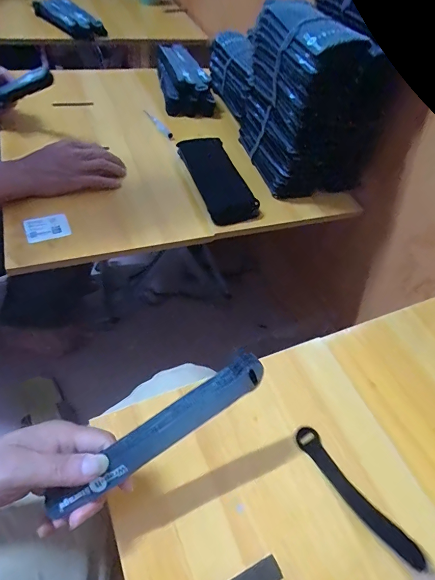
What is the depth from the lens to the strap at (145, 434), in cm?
29.3
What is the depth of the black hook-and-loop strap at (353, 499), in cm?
36.6
